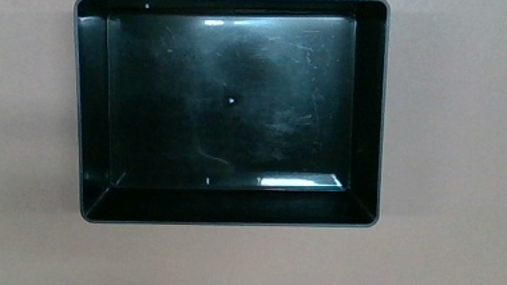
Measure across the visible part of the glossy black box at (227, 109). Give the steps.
Actual size ≈ 33.5 cm
Opposite edges: (79, 108), (382, 111)
Size in pixels = sqrt((382 - 79)^2 + (111 - 108)^2) = 303 px
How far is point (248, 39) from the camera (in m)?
0.626
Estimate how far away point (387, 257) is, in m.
0.660
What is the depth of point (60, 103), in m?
0.645
